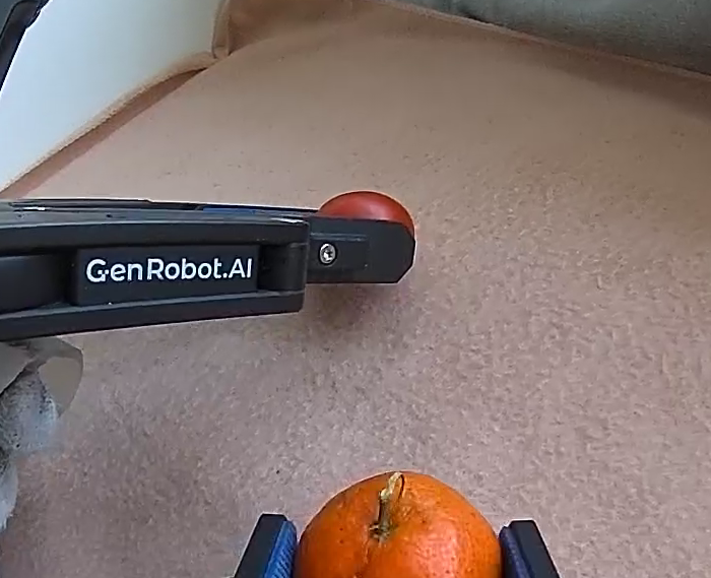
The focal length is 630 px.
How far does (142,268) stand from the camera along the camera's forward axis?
10.4 cm

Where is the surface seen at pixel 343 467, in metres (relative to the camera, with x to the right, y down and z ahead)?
(-0.003, 0.048, 0.163)

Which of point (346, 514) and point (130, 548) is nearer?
point (346, 514)

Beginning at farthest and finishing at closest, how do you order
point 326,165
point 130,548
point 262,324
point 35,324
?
1. point 326,165
2. point 262,324
3. point 130,548
4. point 35,324

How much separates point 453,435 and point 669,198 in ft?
0.42

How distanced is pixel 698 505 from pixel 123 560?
6.05 inches

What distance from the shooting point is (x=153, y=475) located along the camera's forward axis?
17.3 centimetres

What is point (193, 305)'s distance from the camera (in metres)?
0.11

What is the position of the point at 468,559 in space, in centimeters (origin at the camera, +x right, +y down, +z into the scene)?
(1.9, 4.6, 9.8)

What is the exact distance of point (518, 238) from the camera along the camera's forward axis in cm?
21.6

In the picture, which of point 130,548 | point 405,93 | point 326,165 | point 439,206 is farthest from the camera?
point 405,93

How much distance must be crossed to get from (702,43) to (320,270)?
0.21 metres

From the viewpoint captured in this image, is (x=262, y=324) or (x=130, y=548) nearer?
(x=130, y=548)

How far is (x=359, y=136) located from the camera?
29.1 cm

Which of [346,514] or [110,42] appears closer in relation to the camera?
[346,514]

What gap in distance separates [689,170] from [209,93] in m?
0.28

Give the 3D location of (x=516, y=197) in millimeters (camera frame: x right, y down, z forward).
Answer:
(61, -36, 233)

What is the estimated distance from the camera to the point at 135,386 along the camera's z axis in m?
0.20

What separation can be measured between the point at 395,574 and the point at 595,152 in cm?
20.2

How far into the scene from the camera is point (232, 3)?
0.40 meters

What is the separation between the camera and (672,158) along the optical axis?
0.23m

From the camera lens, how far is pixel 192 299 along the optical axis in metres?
0.11

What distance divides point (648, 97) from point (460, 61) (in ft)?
0.35
